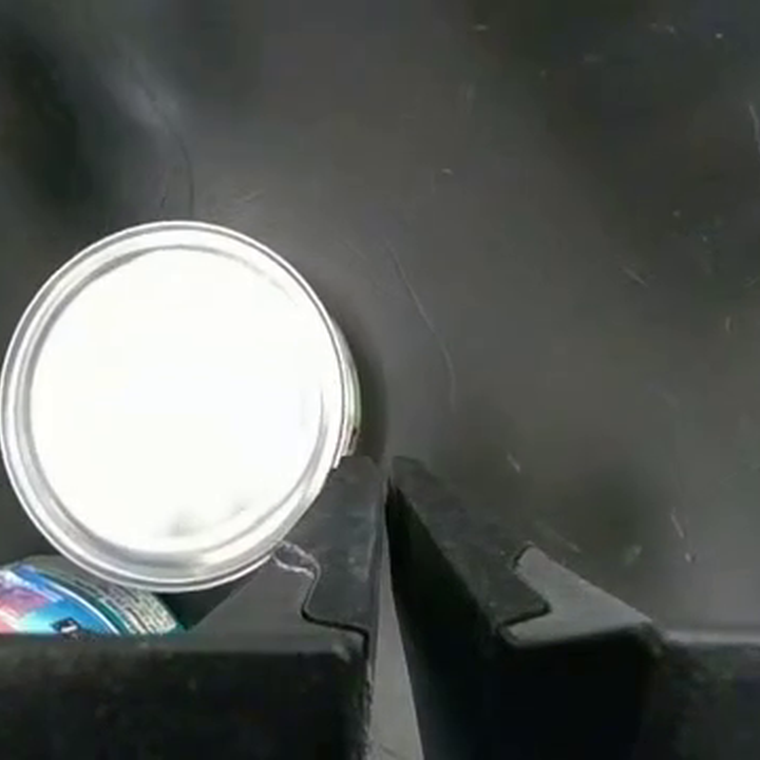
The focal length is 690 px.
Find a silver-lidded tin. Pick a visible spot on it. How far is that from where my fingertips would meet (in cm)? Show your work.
Where the fingertips would meet: at (394, 493), depth: about 10.9 cm
Silver-lidded tin: at (178, 389), depth: about 15.8 cm
Forward = object depth - fingertip depth = 15.8 - 10.9 = 4.9 cm
Right of the fingertips: about -4.5 cm
Down from the fingertips: about -1.5 cm
Total distance = sqrt(forward^2 + right^2 + down^2) = sqrt(4.9^2 + (-4.5)^2 + (-1.5)^2) = 6.8 cm
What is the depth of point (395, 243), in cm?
18.9
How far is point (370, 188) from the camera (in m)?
0.191
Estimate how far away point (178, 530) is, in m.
0.155
